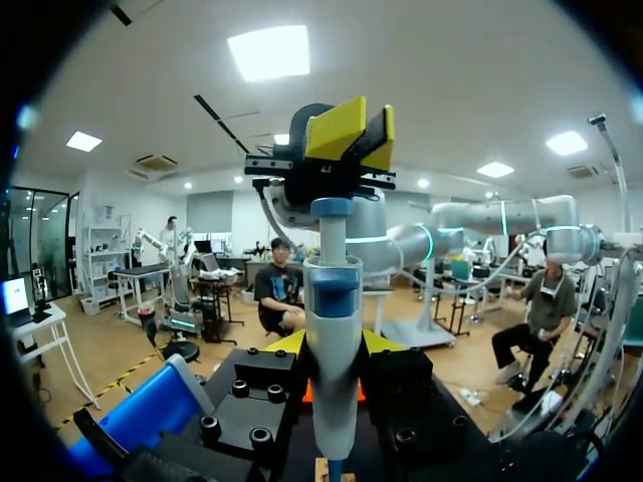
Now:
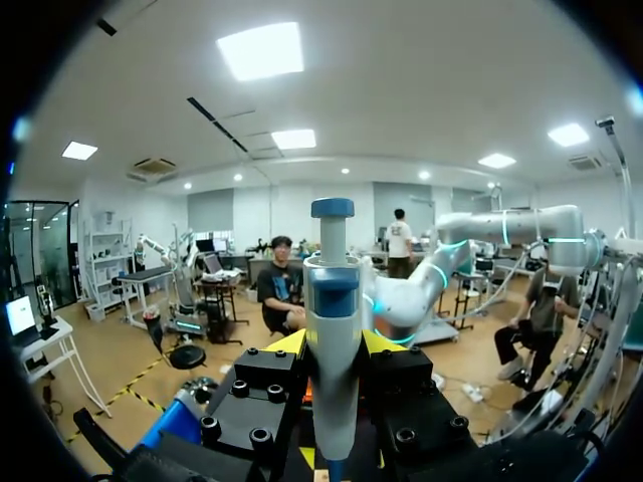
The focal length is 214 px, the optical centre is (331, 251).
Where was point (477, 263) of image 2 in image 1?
[474, 271]
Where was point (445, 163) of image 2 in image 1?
[444, 171]
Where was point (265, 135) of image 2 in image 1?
[268, 137]
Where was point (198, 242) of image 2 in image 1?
[196, 242]
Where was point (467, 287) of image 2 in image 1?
[464, 296]
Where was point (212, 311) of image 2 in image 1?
[207, 310]
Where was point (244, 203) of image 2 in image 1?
[243, 205]
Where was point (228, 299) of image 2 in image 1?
[224, 300]
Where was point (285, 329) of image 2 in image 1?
[281, 330]
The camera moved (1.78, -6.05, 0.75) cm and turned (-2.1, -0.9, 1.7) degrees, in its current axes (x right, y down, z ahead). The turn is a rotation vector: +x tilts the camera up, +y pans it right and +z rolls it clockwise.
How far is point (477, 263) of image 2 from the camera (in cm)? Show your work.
Match in image 1: (474, 271)
Lens distortion: too large to triangulate
Depth ≈ 282.1 cm
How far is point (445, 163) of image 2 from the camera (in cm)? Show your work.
Match in image 1: (444, 171)
Lens distortion: too large to triangulate
Depth ≈ 364.4 cm
